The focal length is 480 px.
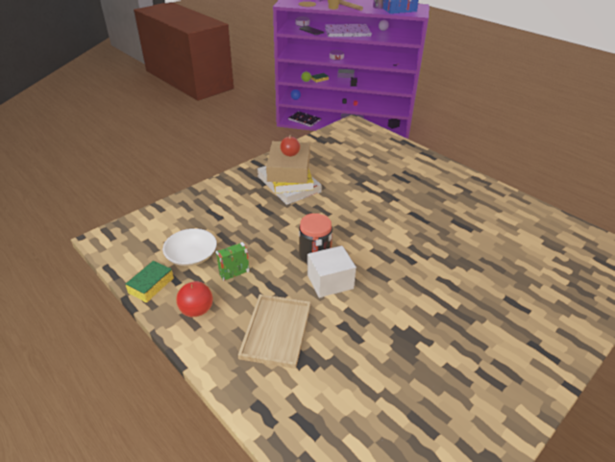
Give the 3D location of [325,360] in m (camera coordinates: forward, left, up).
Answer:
(1.023, -0.038, -0.277)

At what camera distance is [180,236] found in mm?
1291

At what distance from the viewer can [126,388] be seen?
1.648 m

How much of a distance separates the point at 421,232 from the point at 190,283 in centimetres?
65.8

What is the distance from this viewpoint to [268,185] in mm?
1522

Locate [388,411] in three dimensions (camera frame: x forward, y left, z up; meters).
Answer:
(0.935, -0.159, -0.353)

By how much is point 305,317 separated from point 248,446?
31.2 cm

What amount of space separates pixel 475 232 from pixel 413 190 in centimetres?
25.0

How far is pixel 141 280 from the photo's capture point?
1148mm

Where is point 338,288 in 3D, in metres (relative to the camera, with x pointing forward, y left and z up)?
(1.164, -0.076, -0.139)

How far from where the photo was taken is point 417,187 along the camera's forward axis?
1531mm

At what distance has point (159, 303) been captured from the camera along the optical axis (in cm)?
113.9

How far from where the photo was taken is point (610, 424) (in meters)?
1.570

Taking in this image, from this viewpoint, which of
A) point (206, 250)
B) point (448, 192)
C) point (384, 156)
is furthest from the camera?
point (384, 156)

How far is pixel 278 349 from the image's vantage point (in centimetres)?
103.8

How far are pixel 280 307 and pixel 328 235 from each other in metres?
0.217

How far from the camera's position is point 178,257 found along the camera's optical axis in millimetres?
1257

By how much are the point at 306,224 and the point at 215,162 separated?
1711mm

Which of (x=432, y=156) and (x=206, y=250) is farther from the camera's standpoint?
(x=432, y=156)

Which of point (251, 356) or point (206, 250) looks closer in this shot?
point (251, 356)

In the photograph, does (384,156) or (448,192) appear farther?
(384,156)

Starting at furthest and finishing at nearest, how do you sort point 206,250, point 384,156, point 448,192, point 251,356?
1. point 384,156
2. point 448,192
3. point 206,250
4. point 251,356

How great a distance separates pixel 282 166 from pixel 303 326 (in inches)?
21.13
